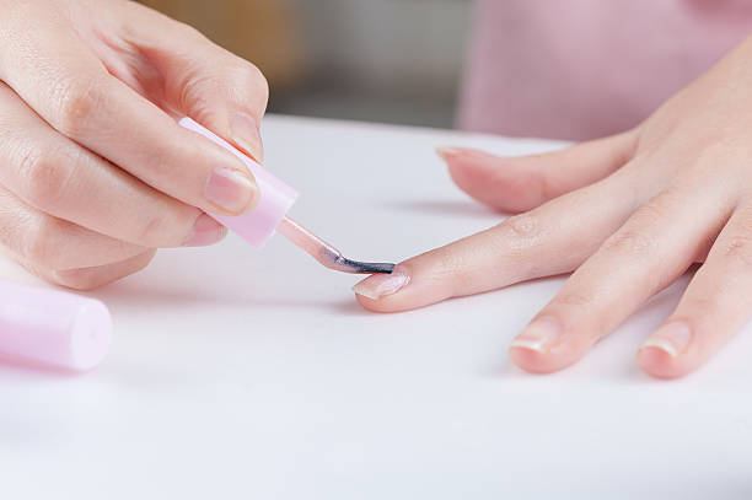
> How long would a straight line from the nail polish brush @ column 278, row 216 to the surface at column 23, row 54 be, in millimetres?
72 millimetres
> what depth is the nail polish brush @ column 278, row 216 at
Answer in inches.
13.7 inches
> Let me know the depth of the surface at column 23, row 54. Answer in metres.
0.345 metres
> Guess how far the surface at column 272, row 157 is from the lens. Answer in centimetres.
48.8 centimetres
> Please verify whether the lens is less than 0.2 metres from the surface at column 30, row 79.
Nope
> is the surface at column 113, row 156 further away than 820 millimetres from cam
Nope
